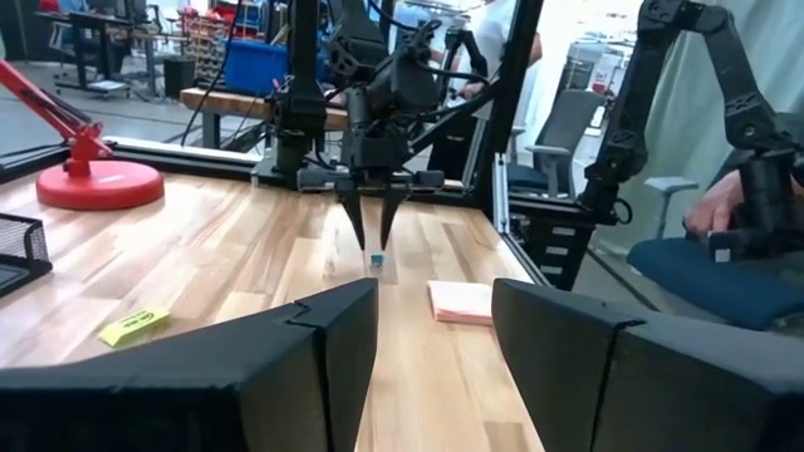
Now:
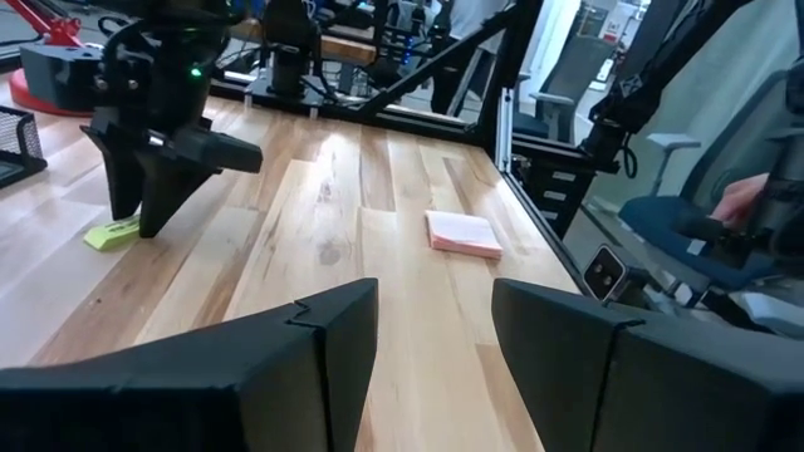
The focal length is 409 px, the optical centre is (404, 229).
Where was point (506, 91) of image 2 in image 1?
[499, 155]
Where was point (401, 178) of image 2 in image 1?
[402, 249]
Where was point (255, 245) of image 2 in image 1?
hidden
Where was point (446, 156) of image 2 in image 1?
[446, 221]
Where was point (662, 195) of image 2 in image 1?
[668, 237]
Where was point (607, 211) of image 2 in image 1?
[616, 254]
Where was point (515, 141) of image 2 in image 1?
[512, 201]
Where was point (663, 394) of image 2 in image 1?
on the gripper
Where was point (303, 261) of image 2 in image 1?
hidden
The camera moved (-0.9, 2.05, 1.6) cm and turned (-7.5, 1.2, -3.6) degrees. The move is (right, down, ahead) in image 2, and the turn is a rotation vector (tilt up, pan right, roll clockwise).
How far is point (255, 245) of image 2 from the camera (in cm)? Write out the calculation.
In image 1: hidden, so can't triangulate
Depth ≈ 36.0 cm
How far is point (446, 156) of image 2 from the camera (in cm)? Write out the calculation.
In image 1: (446, 221)
Lens distortion: small
With the camera's turn undone = (446, 221) rotated by (7.5, -1.2, 3.6) degrees = (440, 170)
Parallax in y = 170 - 156 = 14 px
Pixels from centre = 170 - 229 = -59 px
Depth = (focal length * move down - pixels from centre * move ahead) / parallax = (409 * 2.05 - (-59) * 1.6) / 14 = (838.45 - (-94.4)) / 14 = 932.85 / 14 = 66.6 cm
